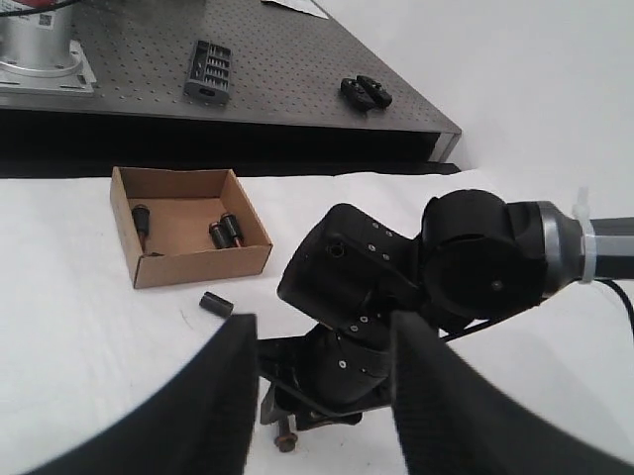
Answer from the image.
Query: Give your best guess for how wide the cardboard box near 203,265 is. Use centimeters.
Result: Close to 15.7 cm.
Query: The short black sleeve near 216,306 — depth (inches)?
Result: That's 20.6 in.
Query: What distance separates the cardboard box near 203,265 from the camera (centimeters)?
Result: The camera is 53.2 cm from the cardboard box near 203,265.
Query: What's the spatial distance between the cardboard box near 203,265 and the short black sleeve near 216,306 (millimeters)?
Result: Somewhere around 46 mm.
